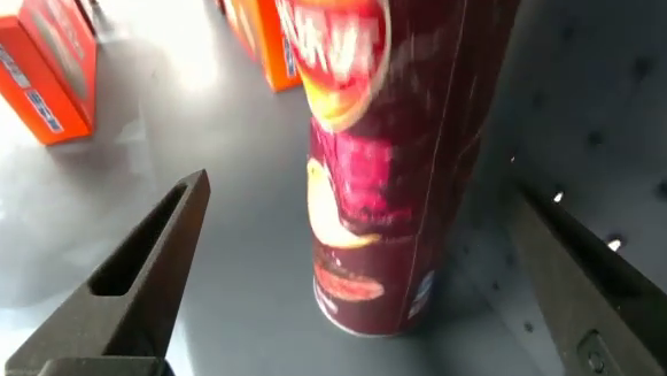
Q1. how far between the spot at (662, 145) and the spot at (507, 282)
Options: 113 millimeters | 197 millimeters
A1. 113 millimeters

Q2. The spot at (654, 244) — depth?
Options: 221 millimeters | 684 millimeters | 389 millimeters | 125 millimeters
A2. 125 millimeters

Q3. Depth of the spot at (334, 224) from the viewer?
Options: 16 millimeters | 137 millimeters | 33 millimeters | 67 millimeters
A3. 137 millimeters

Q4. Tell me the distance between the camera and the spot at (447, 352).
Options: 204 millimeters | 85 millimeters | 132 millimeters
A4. 204 millimeters

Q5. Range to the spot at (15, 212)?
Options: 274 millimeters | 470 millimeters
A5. 274 millimeters

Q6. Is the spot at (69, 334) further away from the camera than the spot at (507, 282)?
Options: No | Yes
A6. No

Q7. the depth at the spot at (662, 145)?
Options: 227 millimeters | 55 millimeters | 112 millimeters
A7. 112 millimeters

